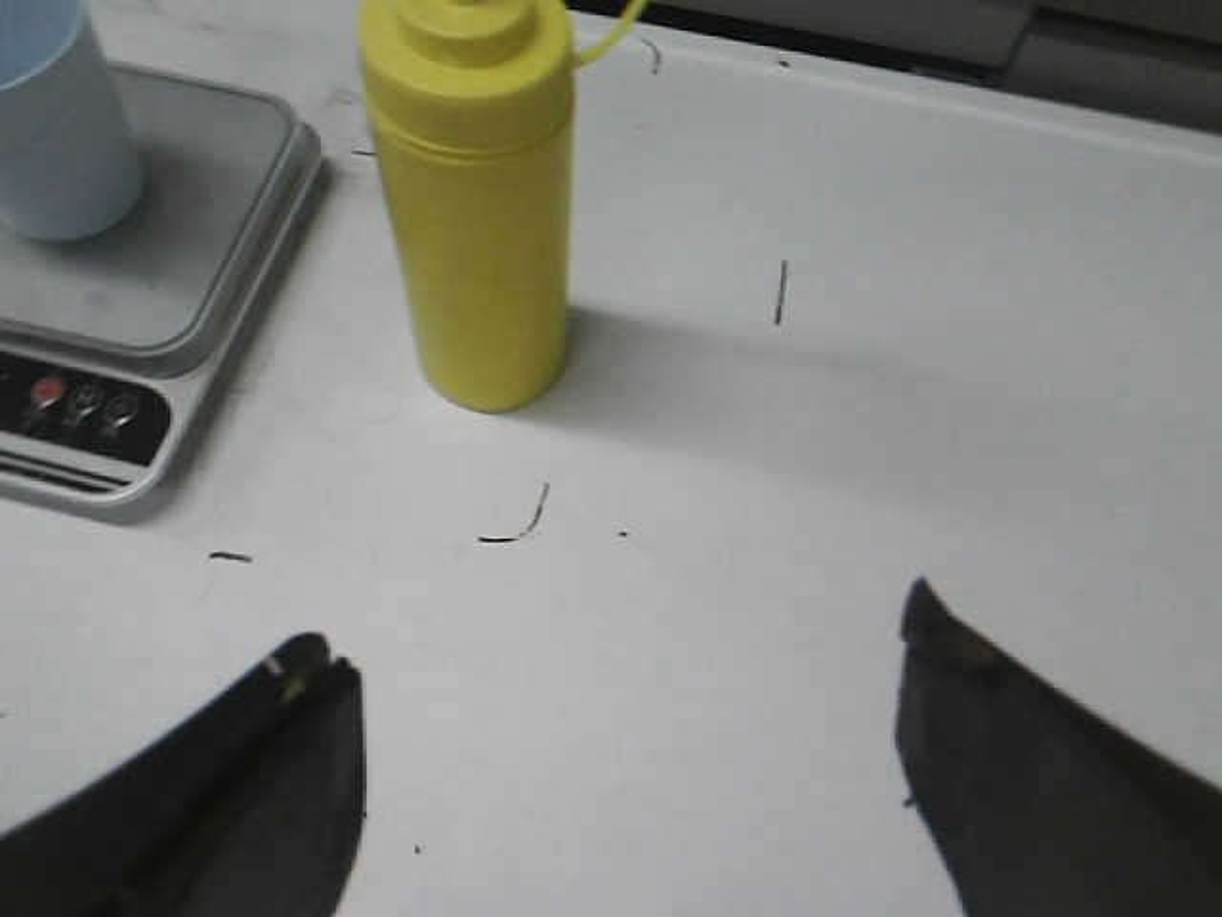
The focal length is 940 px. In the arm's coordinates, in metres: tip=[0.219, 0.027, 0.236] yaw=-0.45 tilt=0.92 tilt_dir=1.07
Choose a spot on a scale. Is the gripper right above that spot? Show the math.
Scale: at (128, 319)
Spot straight below the gripper: (588, 901)
Error right in the picture ≈ -0.174 m
Error up in the picture ≈ 0.196 m
Picture right, in the arm's axes = (cos(yaw), sin(yaw)) = (cos(-0.45), sin(-0.45)) = (0.900, -0.435)
Picture up, in the arm's axes = (-sin(yaw), cos(yaw)) = (0.435, 0.900)
Move = error right × picture right + error up × picture up = -0.174 × (0.900, -0.435) + 0.196 × (0.435, 0.900) = (-0.071, 0.252) m
Goal = tip + move = (0.219, 0.027) + (-0.071, 0.252) = (0.148, 0.279) m
Distance to move = √((-0.071)² + 0.252²) = 0.262 m
Lined up (within 0.02 m)? 0.262 ≥ 0.02, so no
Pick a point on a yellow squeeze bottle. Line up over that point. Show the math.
Yellow squeeze bottle: at (468, 77)
Spot straight below the gripper: (588, 901)
Error right in the picture ≈ -0.036 m
Error up in the picture ≈ 0.184 m
Picture right, in the arm's axes = (cos(yaw), sin(yaw)) = (cos(-0.45), sin(-0.45)) = (0.900, -0.435)
Picture up, in the arm's axes = (-sin(yaw), cos(yaw)) = (0.435, 0.900)
Move = error right × picture right + error up × picture up = -0.036 × (0.900, -0.435) + 0.184 × (0.435, 0.900) = (0.048, 0.181) m
Goal = tip + move = (0.219, 0.027) + (0.048, 0.181) = (0.267, 0.208) m
Distance to move = √(0.048² + 0.181²) = 0.187 m
Already lined up (within 0.02 m)? 0.187 ≥ 0.02, so no
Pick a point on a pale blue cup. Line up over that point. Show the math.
Pale blue cup: at (69, 161)
Spot straight below the gripper: (588, 901)
Error right in the picture ≈ -0.186 m
Error up in the picture ≈ 0.231 m
Picture right, in the arm's axes = (cos(yaw), sin(yaw)) = (cos(-0.45), sin(-0.45)) = (0.900, -0.435)
Picture up, in the arm's axes = (-sin(yaw), cos(yaw)) = (0.435, 0.900)
Move = error right × picture right + error up × picture up = -0.186 × (0.900, -0.435) + 0.231 × (0.435, 0.900) = (-0.067, 0.289) m
Goal = tip + move = (0.219, 0.027) + (-0.067, 0.289) = (0.152, 0.316) m
Distance to move = √((-0.067)² + 0.289²) = 0.297 m
Already lined up (within 0.02 m)? 0.297 ≥ 0.02, so no
